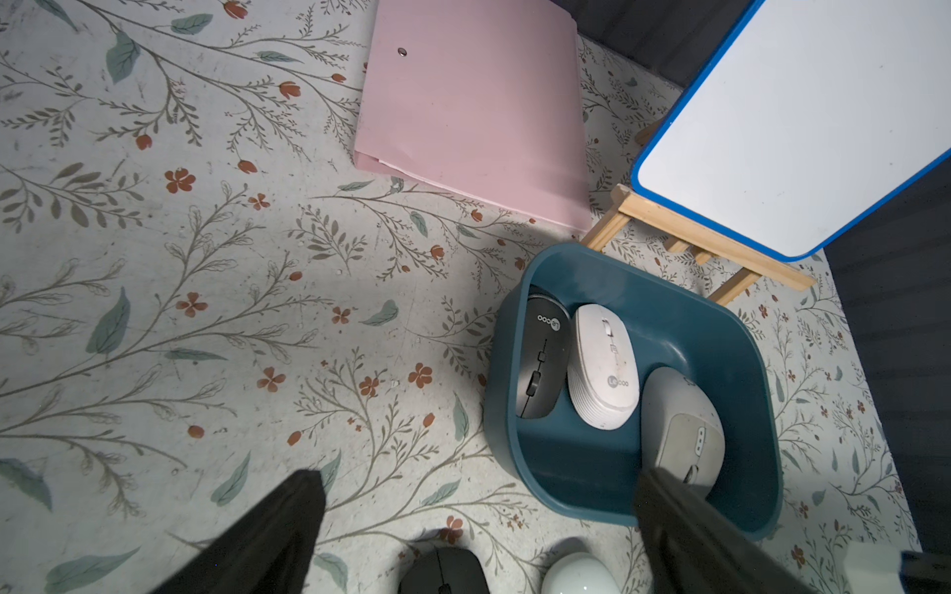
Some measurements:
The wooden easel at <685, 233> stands 3 inches high.
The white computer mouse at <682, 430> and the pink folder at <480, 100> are 13 inches apart.
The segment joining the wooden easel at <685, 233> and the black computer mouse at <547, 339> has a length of 6 inches.
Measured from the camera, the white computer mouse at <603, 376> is 10 inches away.
